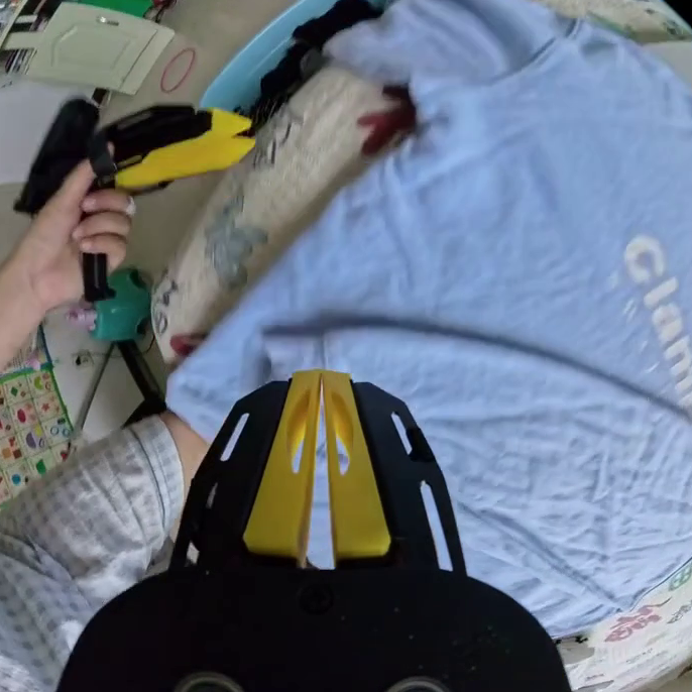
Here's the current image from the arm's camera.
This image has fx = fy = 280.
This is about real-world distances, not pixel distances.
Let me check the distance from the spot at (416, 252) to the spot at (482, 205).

6.7 cm

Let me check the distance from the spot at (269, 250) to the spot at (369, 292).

11.7 cm

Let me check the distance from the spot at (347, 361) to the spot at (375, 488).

18.7 cm

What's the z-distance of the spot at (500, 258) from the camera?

20.5 cm

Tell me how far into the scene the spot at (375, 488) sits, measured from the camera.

6.9 cm

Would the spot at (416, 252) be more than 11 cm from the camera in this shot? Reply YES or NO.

YES

